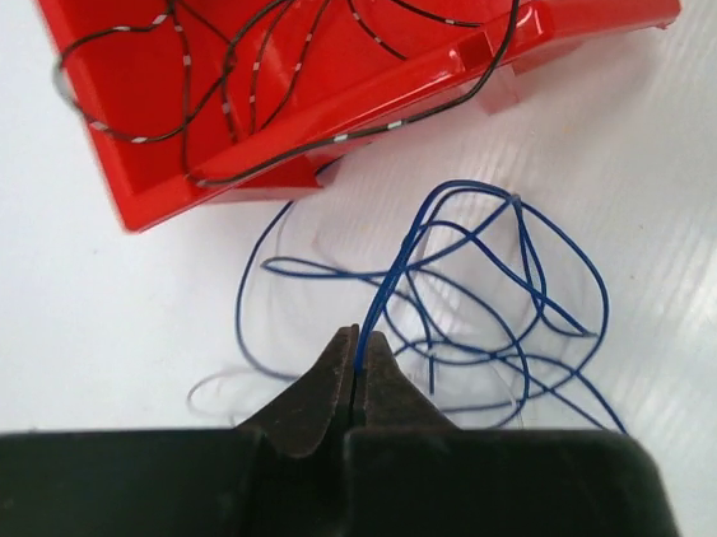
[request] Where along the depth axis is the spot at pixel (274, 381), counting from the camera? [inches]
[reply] About 9.8 in from the camera.
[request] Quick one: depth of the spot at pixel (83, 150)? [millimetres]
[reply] I'd estimate 271 mm.
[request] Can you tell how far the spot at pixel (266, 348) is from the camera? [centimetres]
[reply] Roughly 24.8 cm.
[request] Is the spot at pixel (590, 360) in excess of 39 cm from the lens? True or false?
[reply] False
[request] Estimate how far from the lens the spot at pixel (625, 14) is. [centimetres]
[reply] Approximately 12.7 cm.
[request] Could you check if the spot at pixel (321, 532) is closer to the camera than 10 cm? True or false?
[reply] True
